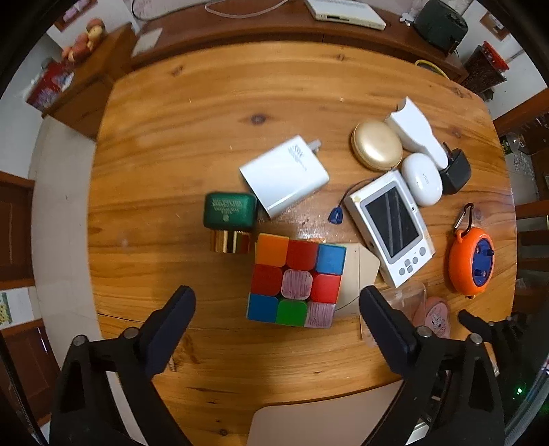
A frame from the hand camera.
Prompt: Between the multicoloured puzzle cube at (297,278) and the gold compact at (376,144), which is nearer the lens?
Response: The multicoloured puzzle cube.

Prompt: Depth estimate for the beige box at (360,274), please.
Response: About 152mm.

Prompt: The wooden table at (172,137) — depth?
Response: About 180mm.

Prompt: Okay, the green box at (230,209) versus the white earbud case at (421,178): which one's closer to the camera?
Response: The green box.

